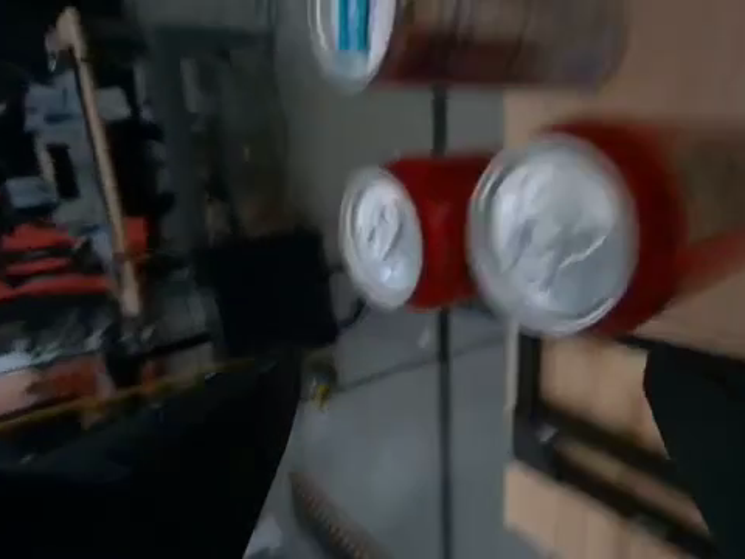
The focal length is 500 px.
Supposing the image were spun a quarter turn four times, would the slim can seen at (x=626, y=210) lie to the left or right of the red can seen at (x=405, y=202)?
right
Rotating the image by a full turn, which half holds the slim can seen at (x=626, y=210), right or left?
right
